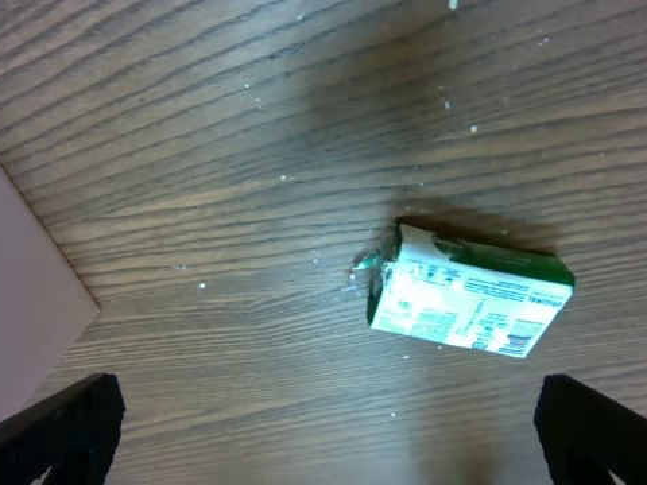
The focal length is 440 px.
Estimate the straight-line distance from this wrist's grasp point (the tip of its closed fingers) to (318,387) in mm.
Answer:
211

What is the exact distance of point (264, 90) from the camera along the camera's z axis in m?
0.197

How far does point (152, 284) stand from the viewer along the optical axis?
263 millimetres

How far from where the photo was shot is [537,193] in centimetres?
21.0

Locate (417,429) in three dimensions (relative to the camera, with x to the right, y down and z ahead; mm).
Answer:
(67, 132, 310)

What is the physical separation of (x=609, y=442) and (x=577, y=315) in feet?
0.654

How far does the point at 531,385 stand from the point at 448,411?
0.186 ft

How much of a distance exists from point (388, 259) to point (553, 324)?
11.5cm

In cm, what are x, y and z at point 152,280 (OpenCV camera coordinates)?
(-10.2, 2.3, 26.1)

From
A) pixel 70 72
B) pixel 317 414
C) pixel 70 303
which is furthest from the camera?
pixel 317 414

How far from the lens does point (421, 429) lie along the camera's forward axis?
1.015 feet

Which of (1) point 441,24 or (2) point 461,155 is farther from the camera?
(2) point 461,155

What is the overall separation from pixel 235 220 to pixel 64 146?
0.307 feet

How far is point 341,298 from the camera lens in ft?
0.835

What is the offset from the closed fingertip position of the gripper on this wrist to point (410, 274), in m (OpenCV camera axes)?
(0.041, -0.020, 0.110)

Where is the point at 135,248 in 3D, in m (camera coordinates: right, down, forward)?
(-0.108, 0.003, 0.250)

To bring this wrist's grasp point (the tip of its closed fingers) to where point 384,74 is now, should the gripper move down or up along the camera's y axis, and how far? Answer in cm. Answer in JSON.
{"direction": "up", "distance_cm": 10.7}

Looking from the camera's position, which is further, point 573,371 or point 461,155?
point 573,371

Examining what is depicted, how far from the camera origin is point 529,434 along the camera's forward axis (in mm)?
302

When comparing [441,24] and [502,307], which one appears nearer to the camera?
[441,24]

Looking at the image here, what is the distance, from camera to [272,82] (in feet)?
0.638

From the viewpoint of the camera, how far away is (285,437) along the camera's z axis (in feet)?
1.082

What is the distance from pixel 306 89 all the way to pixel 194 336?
0.569 ft

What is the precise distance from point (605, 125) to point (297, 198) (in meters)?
0.144

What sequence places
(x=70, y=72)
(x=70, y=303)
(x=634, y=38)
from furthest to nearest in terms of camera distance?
(x=70, y=303) → (x=70, y=72) → (x=634, y=38)

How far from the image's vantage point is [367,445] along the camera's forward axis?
0.326 metres

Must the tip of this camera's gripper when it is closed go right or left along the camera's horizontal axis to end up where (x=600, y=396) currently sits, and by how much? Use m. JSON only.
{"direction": "right", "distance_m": 0.051}
